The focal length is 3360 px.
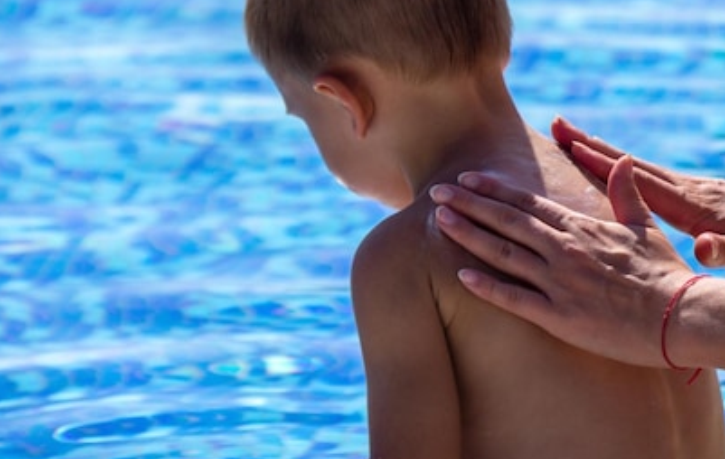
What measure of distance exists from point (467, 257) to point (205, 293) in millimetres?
5560

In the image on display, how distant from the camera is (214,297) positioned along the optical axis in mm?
10332

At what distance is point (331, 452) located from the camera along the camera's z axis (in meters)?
8.55

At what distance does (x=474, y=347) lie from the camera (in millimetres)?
4934

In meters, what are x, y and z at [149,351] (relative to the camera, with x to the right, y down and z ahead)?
(-0.61, 0.35, 9.65)

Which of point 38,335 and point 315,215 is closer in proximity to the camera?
point 38,335

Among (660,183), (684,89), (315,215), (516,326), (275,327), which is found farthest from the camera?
(684,89)

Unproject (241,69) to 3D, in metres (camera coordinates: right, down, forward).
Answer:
(-0.55, -0.73, 15.35)

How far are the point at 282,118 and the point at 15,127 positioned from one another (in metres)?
1.14

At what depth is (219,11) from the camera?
17.3m

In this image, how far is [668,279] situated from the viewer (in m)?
4.83

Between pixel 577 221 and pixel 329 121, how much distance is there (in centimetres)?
57

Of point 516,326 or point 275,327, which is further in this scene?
point 275,327

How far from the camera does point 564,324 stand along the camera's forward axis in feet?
15.5

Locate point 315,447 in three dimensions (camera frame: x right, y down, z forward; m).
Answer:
(-0.12, 0.56, 8.58)

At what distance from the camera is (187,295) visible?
34.1 feet

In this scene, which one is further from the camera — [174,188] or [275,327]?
[174,188]

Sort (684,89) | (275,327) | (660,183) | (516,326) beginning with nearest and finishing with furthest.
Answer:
(516,326) < (660,183) < (275,327) < (684,89)

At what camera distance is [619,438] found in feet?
15.9

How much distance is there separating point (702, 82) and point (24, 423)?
6.70 m

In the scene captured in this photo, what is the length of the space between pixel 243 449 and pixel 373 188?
3.03 metres

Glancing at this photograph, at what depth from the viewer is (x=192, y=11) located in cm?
1727

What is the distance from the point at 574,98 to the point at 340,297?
4135mm
